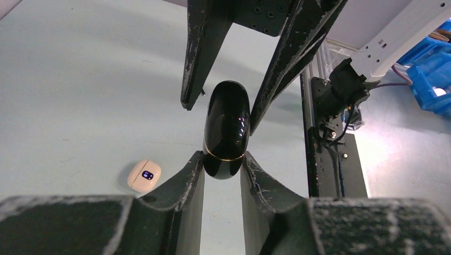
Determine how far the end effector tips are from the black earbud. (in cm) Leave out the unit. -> 3.0
